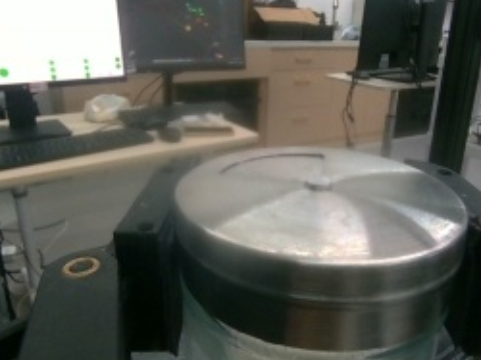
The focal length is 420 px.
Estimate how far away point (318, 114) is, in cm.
306.0
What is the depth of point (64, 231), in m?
1.848
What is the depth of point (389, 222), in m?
0.075
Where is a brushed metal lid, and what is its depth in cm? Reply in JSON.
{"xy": [322, 230], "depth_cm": 7.2}
